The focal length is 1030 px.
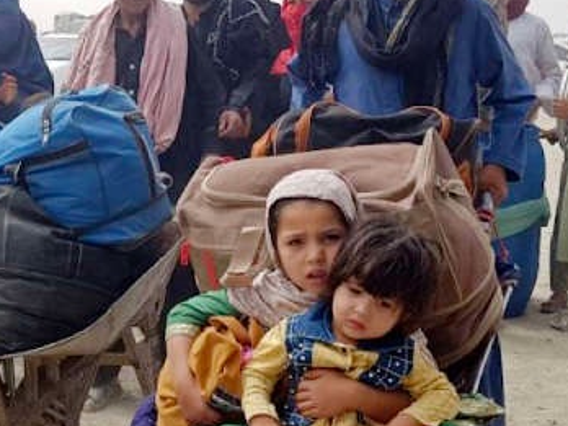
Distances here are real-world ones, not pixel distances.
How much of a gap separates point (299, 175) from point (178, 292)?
95.9 inches

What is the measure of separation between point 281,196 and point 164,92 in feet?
7.43

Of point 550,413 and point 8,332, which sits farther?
point 550,413

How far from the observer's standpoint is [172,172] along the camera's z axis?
4854 mm

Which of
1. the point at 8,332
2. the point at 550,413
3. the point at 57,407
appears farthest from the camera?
the point at 550,413

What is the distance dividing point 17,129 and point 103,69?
145 centimetres

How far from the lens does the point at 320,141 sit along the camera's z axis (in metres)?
2.97

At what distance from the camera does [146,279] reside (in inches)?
134

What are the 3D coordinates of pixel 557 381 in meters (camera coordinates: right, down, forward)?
(1.34, 0.82, 4.99)

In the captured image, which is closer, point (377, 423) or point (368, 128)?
point (377, 423)

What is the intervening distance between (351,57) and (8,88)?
243cm

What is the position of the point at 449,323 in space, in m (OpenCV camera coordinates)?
(0.40, 0.27, 2.50)

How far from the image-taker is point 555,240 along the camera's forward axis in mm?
5887

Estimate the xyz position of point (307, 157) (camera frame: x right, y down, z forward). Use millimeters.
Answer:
(63, -146, 2726)

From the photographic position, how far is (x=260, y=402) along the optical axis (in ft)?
7.48

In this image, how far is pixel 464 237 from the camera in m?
2.56

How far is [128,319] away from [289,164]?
945 mm

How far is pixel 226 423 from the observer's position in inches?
94.8

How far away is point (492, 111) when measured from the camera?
11.1 feet

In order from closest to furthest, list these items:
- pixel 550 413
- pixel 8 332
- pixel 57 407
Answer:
pixel 8 332, pixel 57 407, pixel 550 413

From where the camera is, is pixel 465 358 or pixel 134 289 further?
pixel 134 289

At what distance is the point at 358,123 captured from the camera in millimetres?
2948

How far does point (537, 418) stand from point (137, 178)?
2.20 meters
